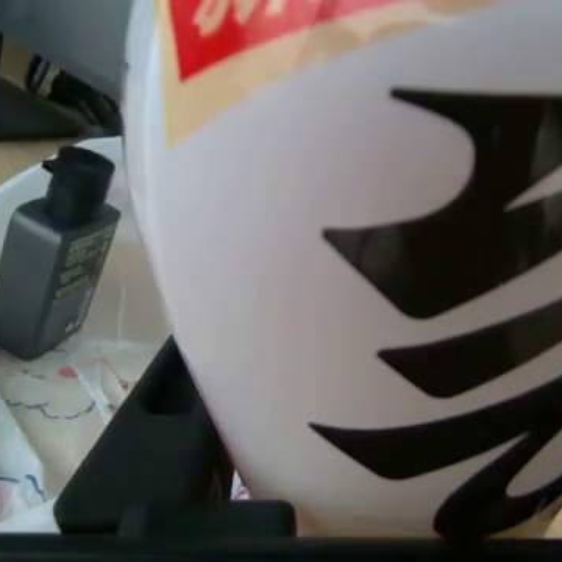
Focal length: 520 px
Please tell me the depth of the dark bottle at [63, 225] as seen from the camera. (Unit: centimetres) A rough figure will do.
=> Its depth is about 30 centimetres.
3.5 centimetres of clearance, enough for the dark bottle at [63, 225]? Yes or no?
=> no
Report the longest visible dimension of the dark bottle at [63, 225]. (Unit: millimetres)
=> It's 141 millimetres long.
